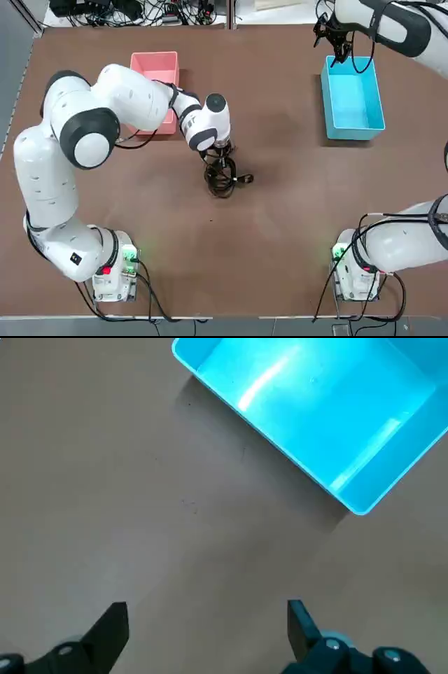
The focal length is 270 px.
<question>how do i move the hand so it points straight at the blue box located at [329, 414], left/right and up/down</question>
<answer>Needs 17.2 cm to the right and 16.6 cm up to point at the blue box located at [329, 414].</answer>
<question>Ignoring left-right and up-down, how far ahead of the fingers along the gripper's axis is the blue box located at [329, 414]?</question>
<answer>Roughly 28.8 cm ahead of the tips.</answer>
